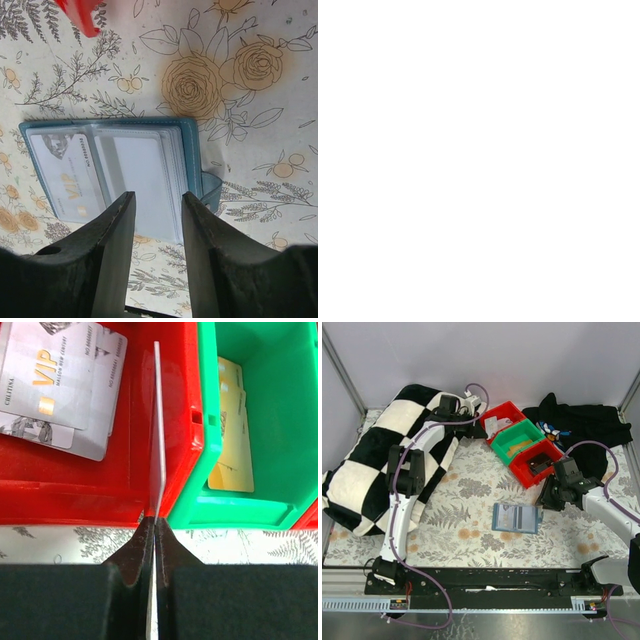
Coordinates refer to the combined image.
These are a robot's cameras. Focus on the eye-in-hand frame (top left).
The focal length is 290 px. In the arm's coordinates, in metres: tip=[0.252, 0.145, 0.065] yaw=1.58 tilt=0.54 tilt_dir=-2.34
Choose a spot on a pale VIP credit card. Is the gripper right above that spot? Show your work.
Pale VIP credit card: pixel (71, 175)
Going straight down, the gripper lands at: (190, 152)
Gap right in the picture ≈ -0.100 m
Gap up in the picture ≈ -0.038 m
Picture right, in the arm's axes = (cos(yaw), sin(yaw)) = (cos(1.58), sin(1.58)) = (-0.009, 1.000)
Picture up, in the arm's axes = (-sin(yaw), cos(yaw)) = (-1.000, -0.009)
Move = gap right · picture right + gap up · picture up = -0.100 · (-0.009, 1.000) + (-0.038) · (-1.000, -0.009) = (0.039, -0.100) m
Target = tip + move = (0.252, 0.145) + (0.039, -0.100) = (0.291, 0.045) m
Length of the move = √(0.039² + (-0.100)²) = 0.107 m
Lined up (within 0.02 m)? 0.107 ≥ 0.02, so no
